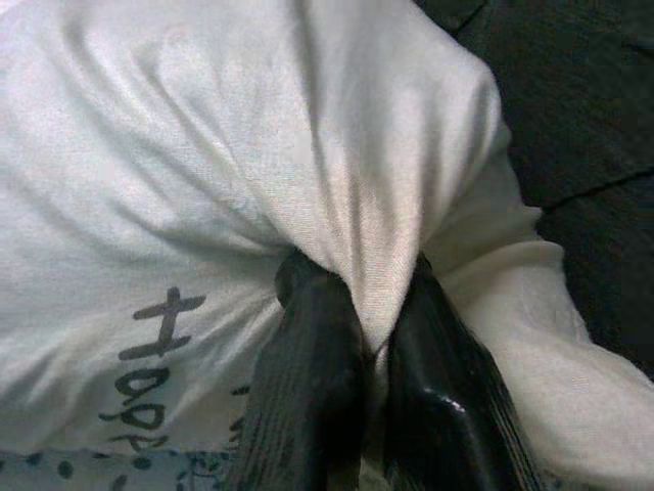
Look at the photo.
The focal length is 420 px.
Need the farther of point (627, 293) and point (453, 204) from the camera. Reply in plain English.
Between point (627, 293) and point (453, 204), the one lying at greater depth is point (627, 293).
distance camera point (100, 64)
Reply in plain English.
Point (100, 64) has a depth from the camera of 0.102 meters.
From the camera, how far is point (404, 155)? Reply in plain English.
From where the picture was taken, point (404, 155) is about 0.084 meters away.
What's the distance to point (104, 160) from the camera position? Reply in plain English.
The distance from the camera to point (104, 160) is 0.100 meters.
Along the camera's depth axis, how much farther is point (605, 32) than point (394, 169)? Reply in plain English.
The extra depth of point (605, 32) over point (394, 169) is 0.159 meters.
how far point (404, 155) from point (100, 64)
Reply in plain English.
The vector from point (404, 155) to point (100, 64) has a length of 0.078 meters.
Estimate, in the real 3D scene, the distance from point (394, 169) to point (104, 160). Reply in plain English.
The vector from point (394, 169) to point (104, 160) has a length of 0.070 meters.
